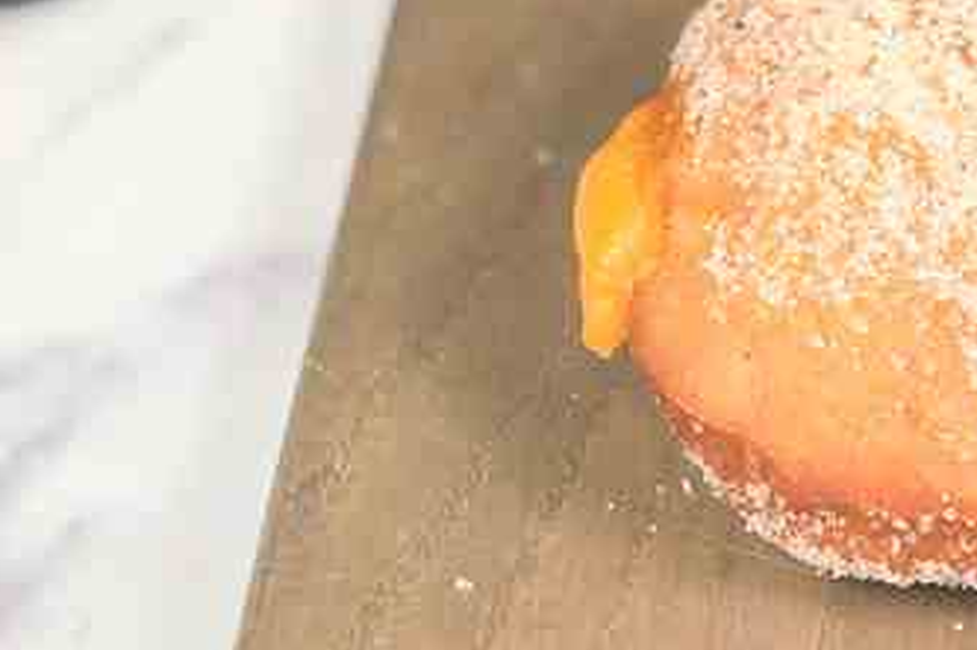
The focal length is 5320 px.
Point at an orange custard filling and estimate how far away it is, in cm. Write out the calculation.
Location: (619, 225)
Edges: (598, 354), (645, 101)
Size in the image = √((645 - 598)² + (354 - 101)²) = 257 px
Actual size ≈ 2.5 cm
Depth = focal length · actual size / size in the image = 5320 · 2.5 / 257 = 51.8 cm
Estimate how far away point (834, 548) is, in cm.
51.3
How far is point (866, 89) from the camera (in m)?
0.522
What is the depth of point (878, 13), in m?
0.529
